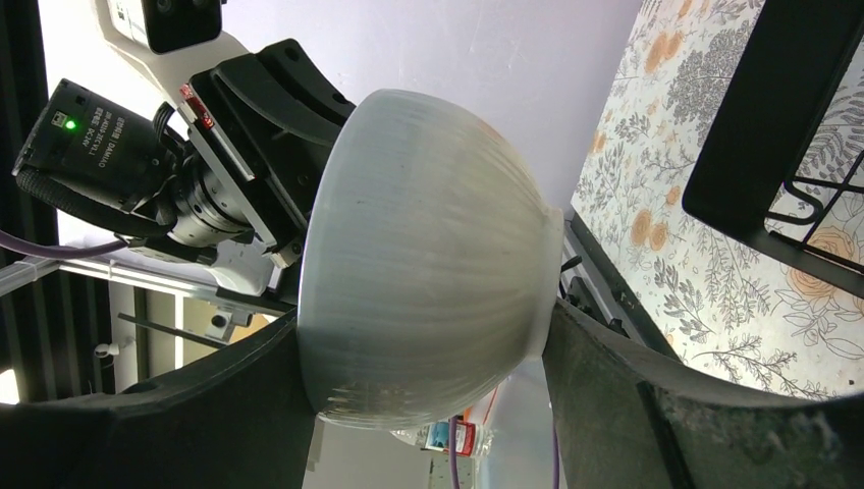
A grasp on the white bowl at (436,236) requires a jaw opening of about 0.071 m.
